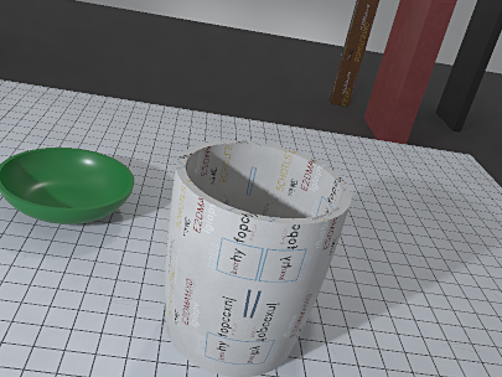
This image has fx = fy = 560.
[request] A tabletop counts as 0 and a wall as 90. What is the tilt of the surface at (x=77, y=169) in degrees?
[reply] 47 degrees
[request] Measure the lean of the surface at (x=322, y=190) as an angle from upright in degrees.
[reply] 0 degrees
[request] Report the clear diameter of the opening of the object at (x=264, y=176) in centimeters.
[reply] 7.9 cm
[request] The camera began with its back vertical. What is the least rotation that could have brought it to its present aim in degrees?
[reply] 26 degrees
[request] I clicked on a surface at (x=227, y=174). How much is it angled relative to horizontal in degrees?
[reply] 89 degrees
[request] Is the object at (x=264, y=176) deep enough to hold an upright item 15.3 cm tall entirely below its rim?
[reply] nope
